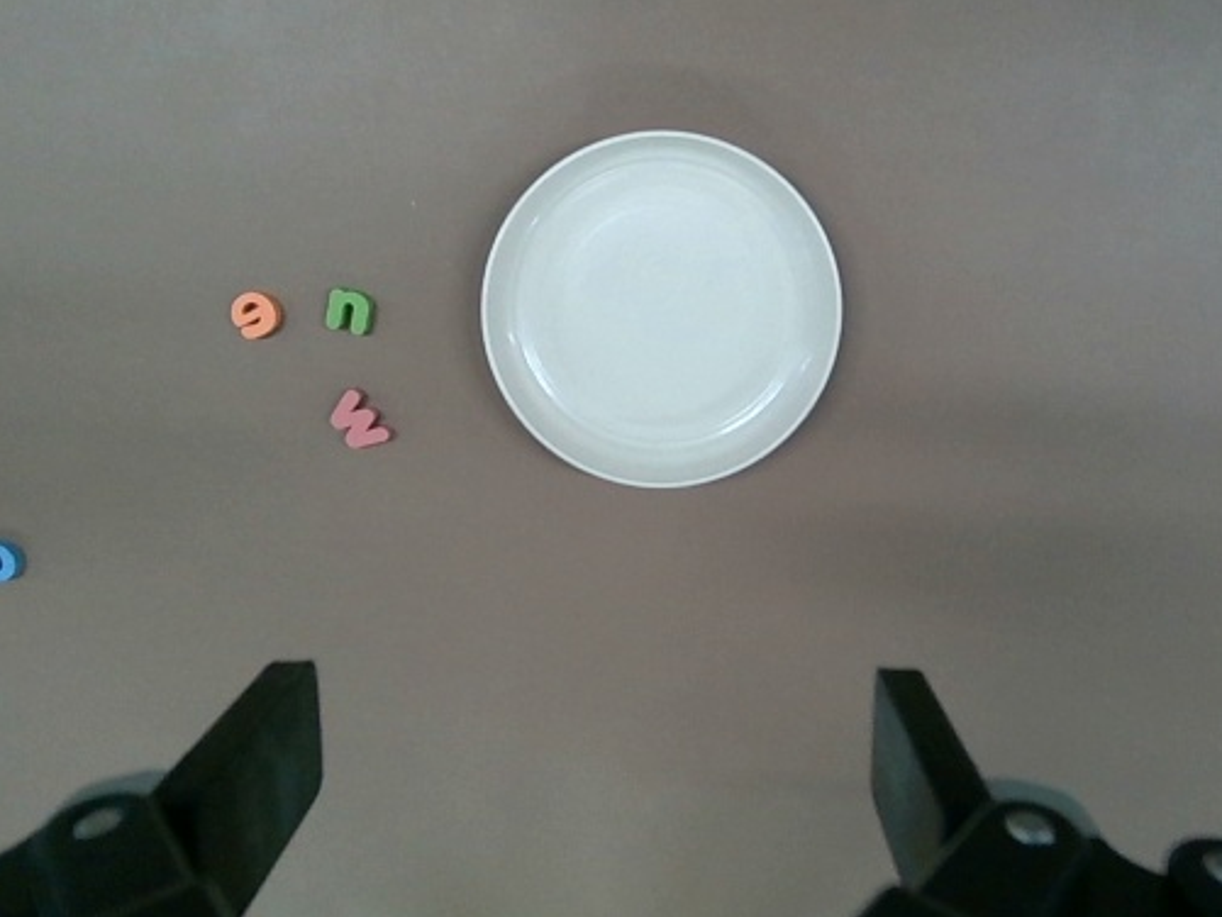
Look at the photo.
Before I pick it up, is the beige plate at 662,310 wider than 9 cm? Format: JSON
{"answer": true}
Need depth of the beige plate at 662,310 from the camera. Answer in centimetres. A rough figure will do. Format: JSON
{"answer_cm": 54}
